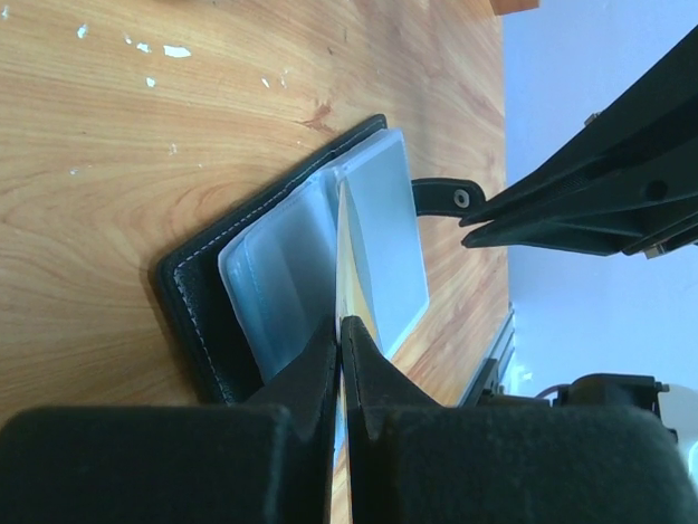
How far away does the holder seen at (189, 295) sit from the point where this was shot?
The depth of the holder seen at (189, 295) is 11.6 centimetres.

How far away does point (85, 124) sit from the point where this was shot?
The depth of point (85, 124) is 9.9 centimetres.

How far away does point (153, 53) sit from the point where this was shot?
The depth of point (153, 53) is 11.4 centimetres.

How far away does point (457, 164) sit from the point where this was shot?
The depth of point (457, 164) is 39.5 centimetres.

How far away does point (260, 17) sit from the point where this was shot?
The depth of point (260, 17) is 15.3 centimetres.

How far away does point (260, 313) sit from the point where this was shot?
The depth of point (260, 313) is 13.1 centimetres.

